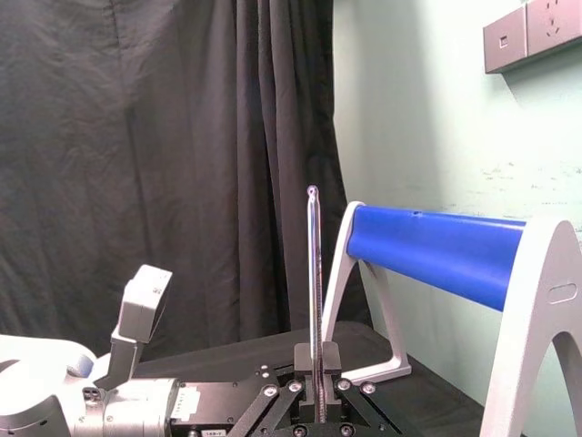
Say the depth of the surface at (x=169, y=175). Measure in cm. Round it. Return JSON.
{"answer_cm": 115}

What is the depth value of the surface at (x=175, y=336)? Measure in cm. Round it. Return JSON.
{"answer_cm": 119}

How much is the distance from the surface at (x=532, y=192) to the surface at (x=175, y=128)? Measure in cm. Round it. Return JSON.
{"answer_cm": 98}

